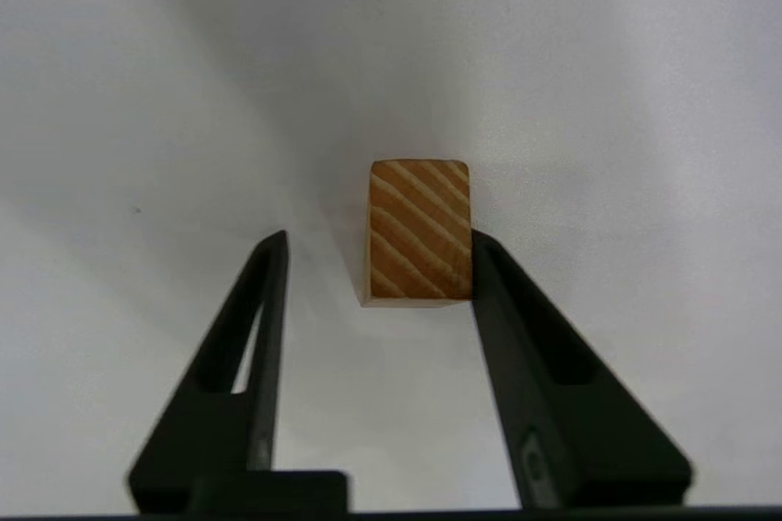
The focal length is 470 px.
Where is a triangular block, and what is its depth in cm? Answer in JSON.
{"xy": [420, 230], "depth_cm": 11.5}
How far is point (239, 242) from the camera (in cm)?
13.2
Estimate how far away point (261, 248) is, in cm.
12.1
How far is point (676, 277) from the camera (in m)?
0.144
